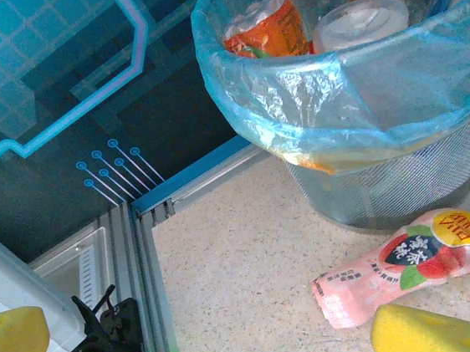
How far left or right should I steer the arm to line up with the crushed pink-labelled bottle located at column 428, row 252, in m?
0.211 meters right or so.
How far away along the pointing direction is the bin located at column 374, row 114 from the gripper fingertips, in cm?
That'd be 14.3 centimeters.
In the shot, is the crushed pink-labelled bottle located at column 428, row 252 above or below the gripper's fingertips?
The crushed pink-labelled bottle located at column 428, row 252 appears above the gripper's fingertips in the shot.
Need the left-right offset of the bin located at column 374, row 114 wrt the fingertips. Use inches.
About 4.2 inches right.
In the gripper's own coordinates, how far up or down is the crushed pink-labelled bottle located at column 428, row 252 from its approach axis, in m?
It's 0.107 meters down in the gripper's frame.
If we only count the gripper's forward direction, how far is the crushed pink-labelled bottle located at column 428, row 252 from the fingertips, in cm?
Estimated 18.6 centimeters.
